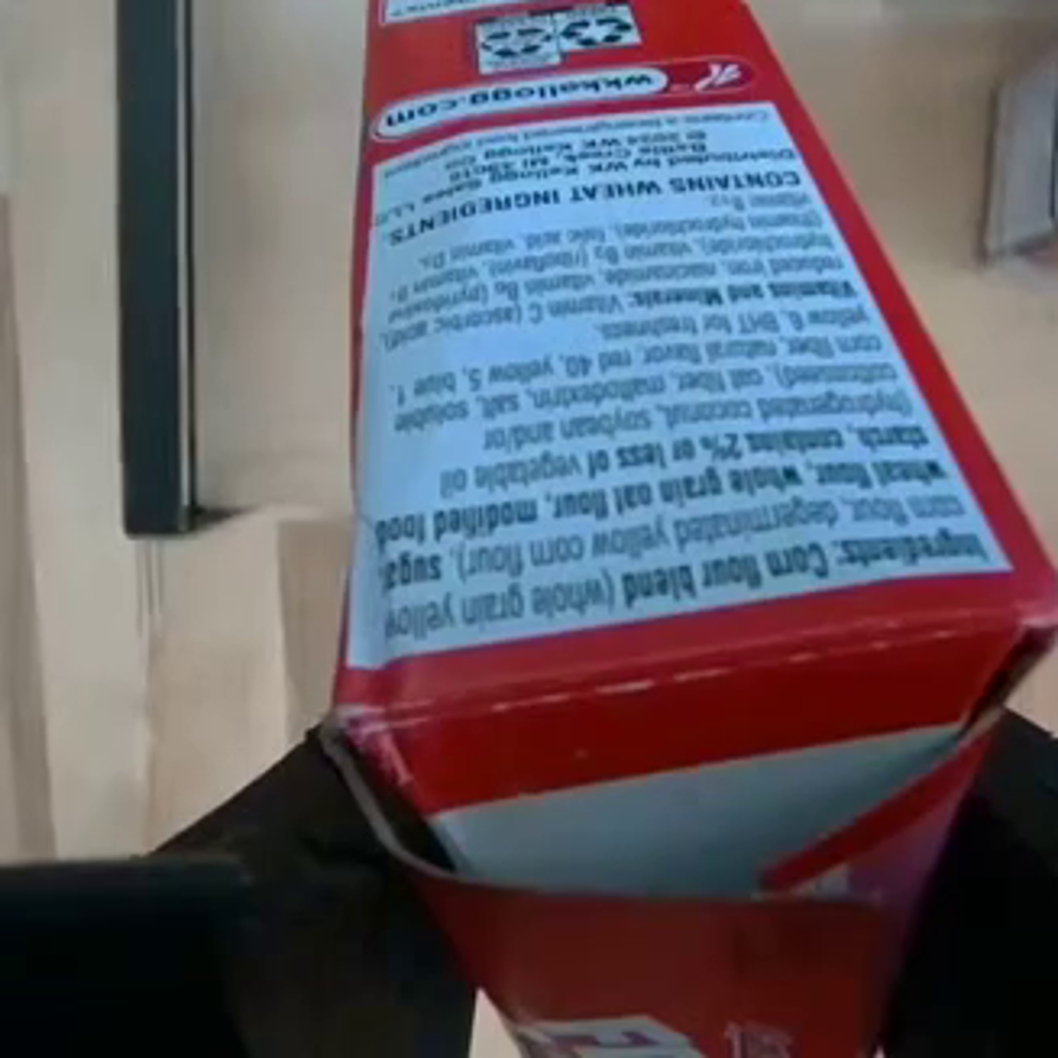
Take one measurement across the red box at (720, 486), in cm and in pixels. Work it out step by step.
Physical span ~ 4.1 cm
Edges: (358, 466), (1017, 503)
Apparent span = sqrt((1017 - 358)**2 + (503 - 466)**2) = 660 px
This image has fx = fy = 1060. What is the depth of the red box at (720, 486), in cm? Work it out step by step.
Depth = focal length * physical span / apparent span = 1060 * 4.1 / 660 = 6.6 cm
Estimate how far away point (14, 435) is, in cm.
37.4
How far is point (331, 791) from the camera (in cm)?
6.8
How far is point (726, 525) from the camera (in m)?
0.062
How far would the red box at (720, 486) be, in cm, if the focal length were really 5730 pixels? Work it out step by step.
Depth = focal length * physical span / apparent span = 5730 * 4.1 / 660 = 35.6 cm
